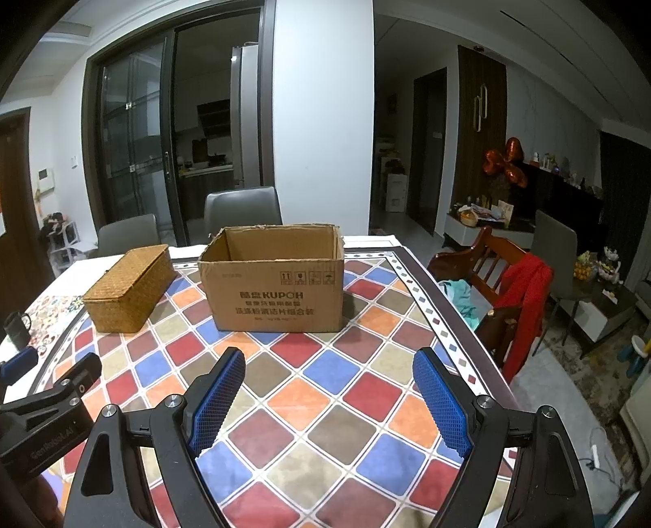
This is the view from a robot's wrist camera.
Prompt: am i right that the spot at (223, 129) is further from camera than the spot at (453, 470)
Response: Yep.

Prompt: I'd like to know which is nearer the camera: the spot at (372, 115) or the spot at (392, 485).
Response: spot at (392, 485)

Prompt: Tell me the distance from the viewpoint to the spot at (471, 216). In feet, please. Roughly is fine. Just the number.
Response: 7

Prompt: How distant is the spot at (472, 418) from the spot at (223, 129) in feet? Roughly is fine. Just the number.
Response: 13

